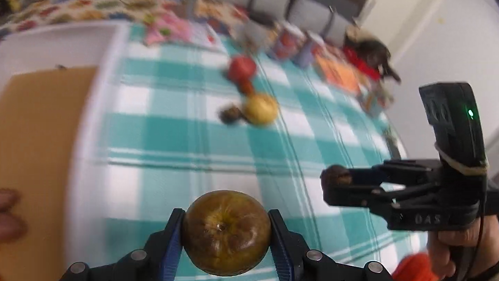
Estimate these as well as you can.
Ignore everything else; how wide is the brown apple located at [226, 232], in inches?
1.8
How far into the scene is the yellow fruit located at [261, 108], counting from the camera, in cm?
37.0
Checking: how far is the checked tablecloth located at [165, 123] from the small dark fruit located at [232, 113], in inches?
4.6
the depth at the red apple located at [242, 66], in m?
0.426
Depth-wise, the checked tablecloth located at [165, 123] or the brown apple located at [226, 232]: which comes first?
brown apple
